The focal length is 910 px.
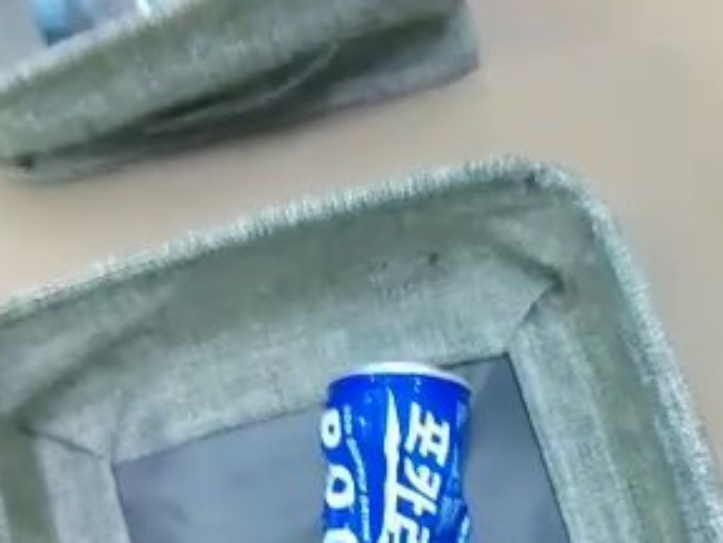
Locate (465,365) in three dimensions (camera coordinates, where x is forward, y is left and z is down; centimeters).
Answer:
(34.3, -4.0, 3.6)

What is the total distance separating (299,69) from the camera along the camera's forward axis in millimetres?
354

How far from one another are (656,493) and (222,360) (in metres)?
0.169

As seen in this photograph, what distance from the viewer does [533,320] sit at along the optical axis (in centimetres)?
34.2

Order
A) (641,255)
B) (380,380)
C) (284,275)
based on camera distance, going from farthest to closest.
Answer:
(641,255), (284,275), (380,380)

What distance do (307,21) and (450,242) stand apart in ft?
0.322

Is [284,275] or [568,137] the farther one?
[568,137]

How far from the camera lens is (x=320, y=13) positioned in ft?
1.072

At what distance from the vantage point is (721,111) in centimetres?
39.1

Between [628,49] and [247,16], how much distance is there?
187 millimetres

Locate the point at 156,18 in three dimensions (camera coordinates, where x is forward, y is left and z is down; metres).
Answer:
(0.303, 0.071, -0.089)

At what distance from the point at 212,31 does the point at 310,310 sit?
0.110 metres

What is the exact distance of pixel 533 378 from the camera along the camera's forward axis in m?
0.337

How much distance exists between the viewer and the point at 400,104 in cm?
39.5

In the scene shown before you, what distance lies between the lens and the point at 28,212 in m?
0.382

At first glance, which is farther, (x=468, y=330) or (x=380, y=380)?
(x=468, y=330)

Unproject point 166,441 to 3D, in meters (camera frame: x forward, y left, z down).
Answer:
(0.335, 0.075, 0.063)

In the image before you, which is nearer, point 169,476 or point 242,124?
point 169,476

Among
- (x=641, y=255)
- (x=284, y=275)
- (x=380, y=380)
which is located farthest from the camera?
(x=641, y=255)

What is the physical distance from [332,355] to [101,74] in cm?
13.7

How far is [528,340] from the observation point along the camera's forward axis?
13.44 inches

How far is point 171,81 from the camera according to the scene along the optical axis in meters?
0.333

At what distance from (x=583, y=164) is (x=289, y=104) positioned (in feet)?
0.425
